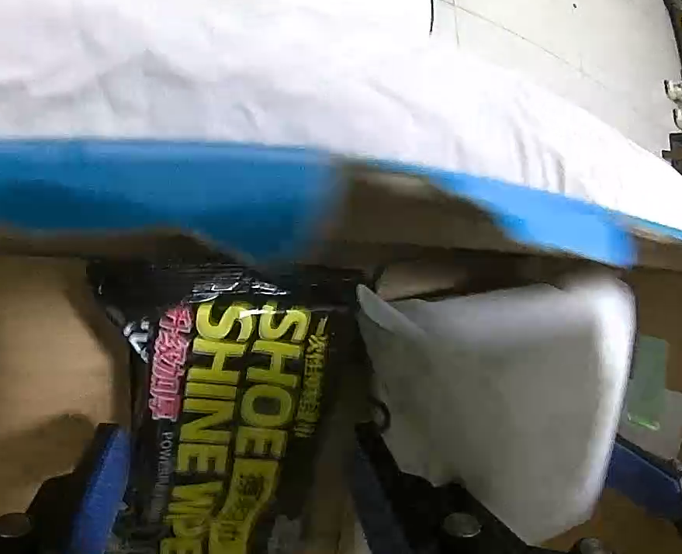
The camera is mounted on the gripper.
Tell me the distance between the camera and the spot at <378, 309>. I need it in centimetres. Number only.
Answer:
12.2
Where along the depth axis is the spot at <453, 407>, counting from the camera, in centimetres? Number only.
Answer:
11.3
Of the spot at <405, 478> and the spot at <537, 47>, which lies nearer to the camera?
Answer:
spot at <405, 478>
